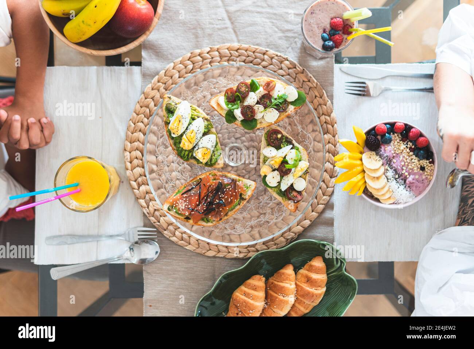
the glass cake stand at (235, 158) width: 307 millimetres.
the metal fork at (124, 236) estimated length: 195 millimetres.
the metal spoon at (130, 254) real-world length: 192 millimetres.
